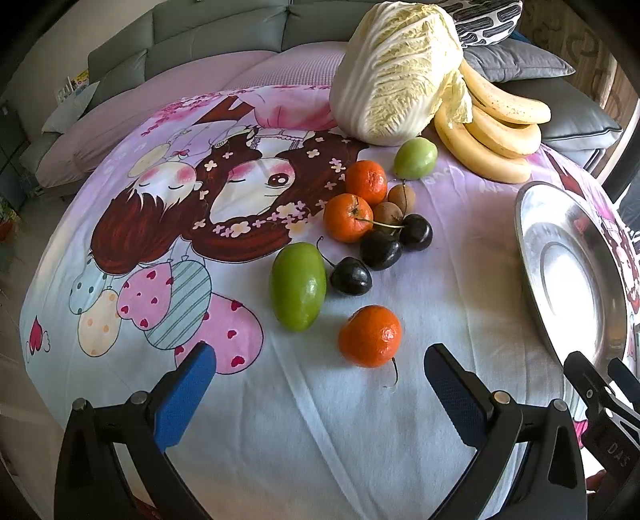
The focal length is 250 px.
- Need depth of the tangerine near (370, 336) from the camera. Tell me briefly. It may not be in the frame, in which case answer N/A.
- It's 12.6 centimeters away.
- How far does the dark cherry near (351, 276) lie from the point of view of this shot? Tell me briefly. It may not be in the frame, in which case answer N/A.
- That's 15.4 centimeters.
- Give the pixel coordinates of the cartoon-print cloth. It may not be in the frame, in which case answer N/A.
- (280, 420)
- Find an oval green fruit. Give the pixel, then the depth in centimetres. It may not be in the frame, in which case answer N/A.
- (298, 286), 14.0 centimeters
